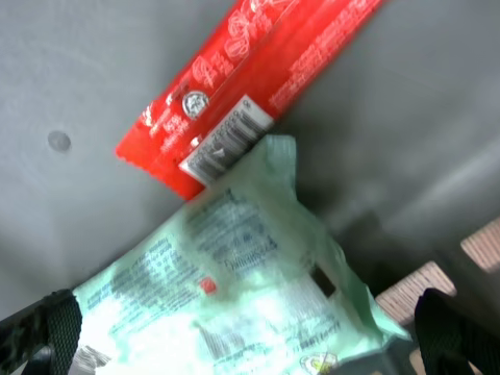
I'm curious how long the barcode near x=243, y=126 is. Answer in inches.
1.2in.
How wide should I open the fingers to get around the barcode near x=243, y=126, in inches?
0.5in.
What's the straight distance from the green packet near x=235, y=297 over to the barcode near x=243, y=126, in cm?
5.5cm.
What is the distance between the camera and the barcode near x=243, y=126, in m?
0.107m.
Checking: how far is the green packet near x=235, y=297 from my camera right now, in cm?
10.9cm.
